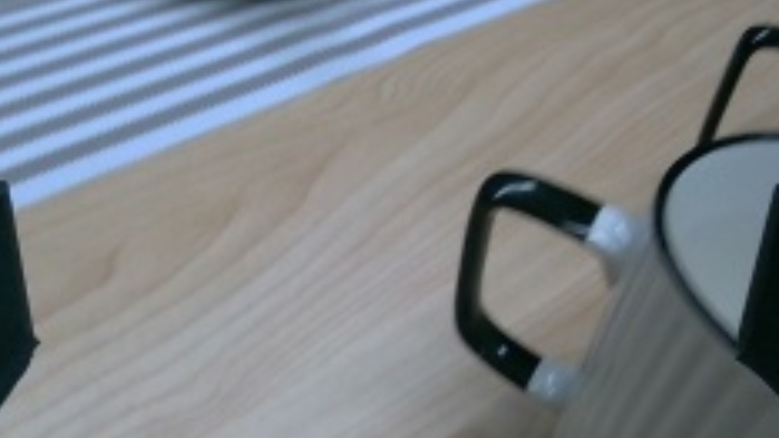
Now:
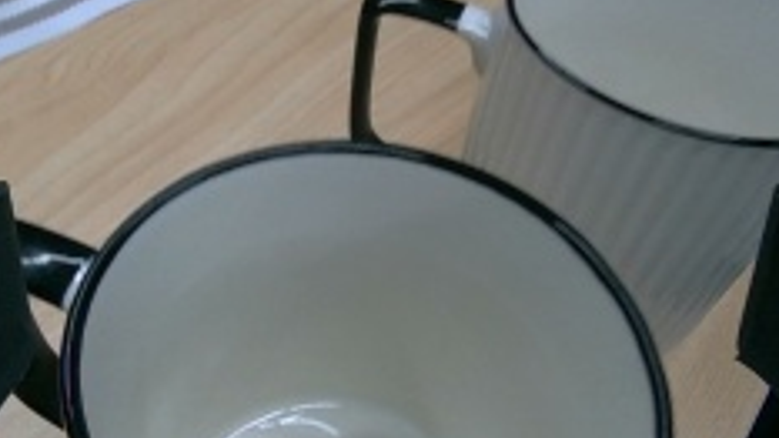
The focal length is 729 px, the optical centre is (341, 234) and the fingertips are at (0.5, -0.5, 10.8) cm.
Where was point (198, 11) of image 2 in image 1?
[499, 49]
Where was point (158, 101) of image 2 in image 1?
[478, 122]
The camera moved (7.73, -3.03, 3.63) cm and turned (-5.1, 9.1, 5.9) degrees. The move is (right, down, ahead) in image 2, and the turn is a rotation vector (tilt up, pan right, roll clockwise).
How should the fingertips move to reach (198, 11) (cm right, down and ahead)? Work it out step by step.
In image 1: (499, 49)
Lens distortion: small
With the camera's turn undone = (499, 49) rotated by (5.1, -9.1, -5.9) degrees = (360, -27)
Parallax in x = 360 - 198 = 162 px
Pixels from centre = 360 - 341 = 19 px
Depth = (focal length * move right - pixels from centre * move ahead) / parallax = (729 * 7.73 - 19 * 3.63) / 162 = (5635.17 - 68.97) / 162 = 5566.2 / 162 = 34.4 cm
Right of the camera = (x - centre x) * depth / focal length = (198 - 341) * 34.4 / 729 = -6.7 cm
Down from the camera = (y - centre y) * depth / focal length = (11 - 234) * 34.4 / 729 = -10.5 cm
From the fingertips = (right, down, depth) - fingertips = (-6.7, -10.5, 34.4) - (0.5, -0.5, 10.8) = (-7.2, -10.0, 23.6) cm
Would closing now pinch that exact spot? no
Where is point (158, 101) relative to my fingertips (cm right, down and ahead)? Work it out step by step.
In image 1: (478, 122)
Lens distortion: small
With the camera's turn undone = (478, 122) rotated by (5.1, -9.1, -5.9) degrees = (347, 49)
Parallax in x = 347 - 158 = 189 px
Pixels from centre = 347 - 341 = 6 px
Depth = (focal length * move right - pixels from centre * move ahead) / parallax = (729 * 7.73 - 6 * 3.63) / 189 = (5635.17 - 21.78) / 189 = 5613.39 / 189 = 29.7 cm
Right of the camera = (x - centre x) * depth / focal length = (158 - 341) * 29.7 / 729 = -7.5 cm
Down from the camera = (y - centre y) * depth / focal length = (101 - 234) * 29.7 / 729 = -5.4 cm
From the fingertips = (right, down, depth) - fingertips = (-7.5, -5.4, 29.7) - (0.5, -0.5, 10.8) = (-8.0, -4.9, 18.9) cm
Would closing now pinch that exact spot? no
